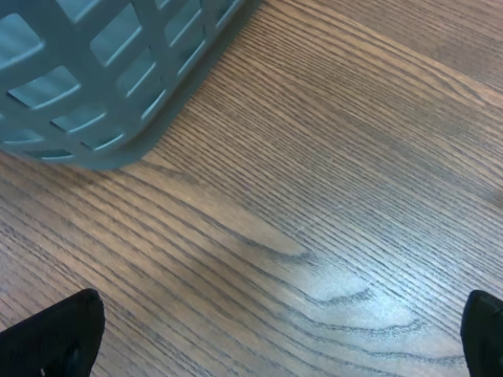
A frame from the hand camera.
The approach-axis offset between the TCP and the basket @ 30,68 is 4 cm.
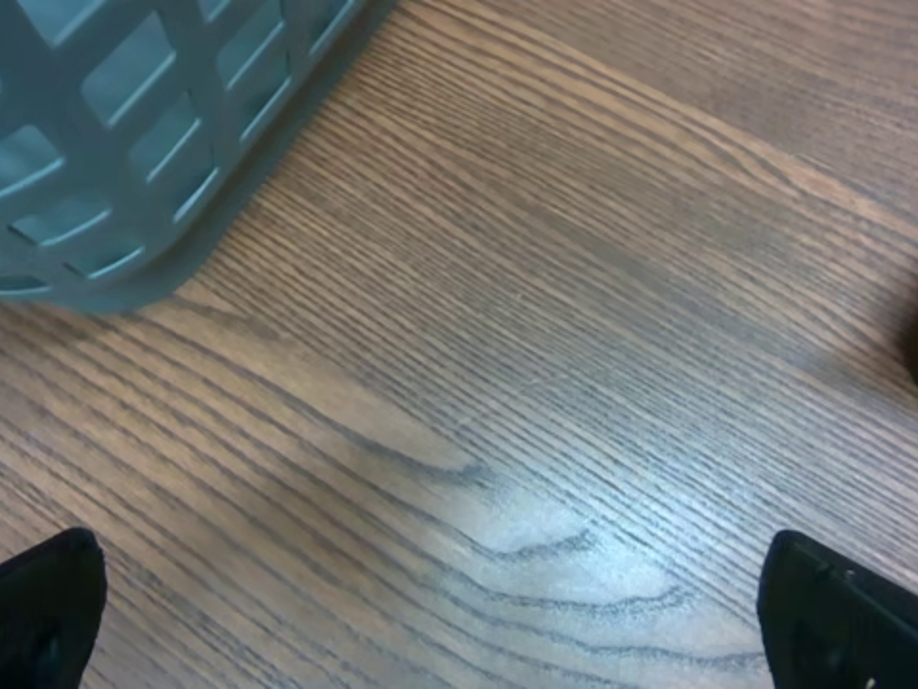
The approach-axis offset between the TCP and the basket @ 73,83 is 5 cm.
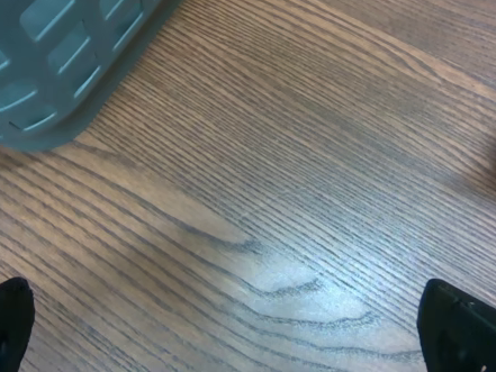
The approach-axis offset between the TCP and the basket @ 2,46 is 5 cm.
